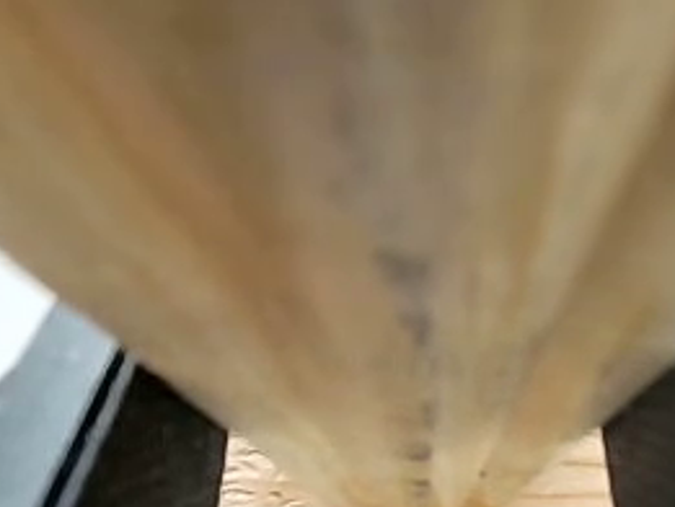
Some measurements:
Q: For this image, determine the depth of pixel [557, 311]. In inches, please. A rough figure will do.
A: 2 in.
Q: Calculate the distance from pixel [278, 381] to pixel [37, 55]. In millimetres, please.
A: 36 mm.
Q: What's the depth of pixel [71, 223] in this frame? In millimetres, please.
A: 55 mm.
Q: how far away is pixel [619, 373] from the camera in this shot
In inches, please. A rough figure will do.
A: 3 in.
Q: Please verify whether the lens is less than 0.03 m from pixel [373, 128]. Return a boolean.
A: False
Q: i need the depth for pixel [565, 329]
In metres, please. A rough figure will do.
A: 0.06 m.
